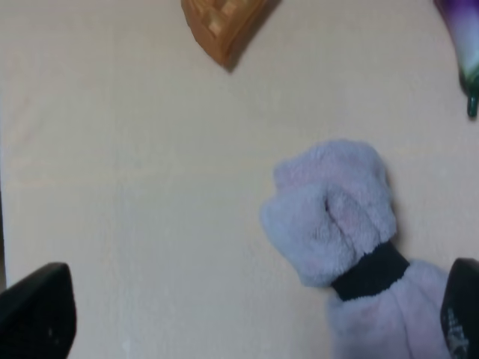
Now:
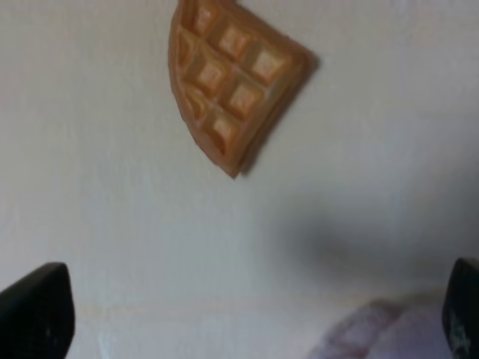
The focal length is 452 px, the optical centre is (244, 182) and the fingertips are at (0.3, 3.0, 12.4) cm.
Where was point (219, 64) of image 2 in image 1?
out of view
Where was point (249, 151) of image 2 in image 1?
[233, 46]
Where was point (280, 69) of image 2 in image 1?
out of view
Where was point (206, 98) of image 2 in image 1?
[204, 3]
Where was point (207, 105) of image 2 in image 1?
[205, 7]
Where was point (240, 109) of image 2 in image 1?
[227, 11]
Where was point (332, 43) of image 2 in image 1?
out of view
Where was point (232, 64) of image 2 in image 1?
out of view
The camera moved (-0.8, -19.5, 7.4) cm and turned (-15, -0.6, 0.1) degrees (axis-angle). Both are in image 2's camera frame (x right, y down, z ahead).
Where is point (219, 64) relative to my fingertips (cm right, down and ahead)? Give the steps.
In image 1: out of view, so can't triangulate
Depth by eye ≈ 25.4 cm
Right of the camera = (x − centre x) × depth ÷ focal length = (219 − 244) × 25.4 ÷ 452 = -1.4 cm
Down from the camera = (y − centre y) × depth ÷ focal length = (64 − 182) × 25.4 ÷ 452 = -6.6 cm
From the fingertips = (right, down, depth) − fingertips = (-1.4, -6.6, 25.4) − (0.3, 3.0, 12.4) = (-1.7, -9.6, 13.0) cm
Between the fingers? no
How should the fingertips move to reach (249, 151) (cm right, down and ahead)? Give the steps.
In image 1: (233, 46)
Lens distortion: small
Without the rotation = (233, 46) rotated by (15, 0.6, -0.1) degrees = (236, -98)
Shift in y = -98 − 151 = -249 px
Pixels from centre = -98 − 182 = -280 px
Depth = (focal length × move down − pixels from centre × move ahead) ÷ shift = (452 × (-19.5) − (-280) × 7.4) ÷ (-249) = (-8814 − (-2072)) ÷ (-249) = -6742 ÷ (-249) = 27.1 cm
Right of the camera = (x − centre x) × depth ÷ focal length = (249 − 244) × 27.1 ÷ 452 = 0.3 cm
Down from the camera = (y − centre y) × depth ÷ focal length = (151 − 182) × 27.1 ÷ 452 = -1.9 cm
From the fingertips = (right, down, depth) − fingertips = (0.3, -1.9, 27.1) − (0.3, 3.0, 12.4) = (0.0, -4.9, 14.7) cm
Between the fingers? no
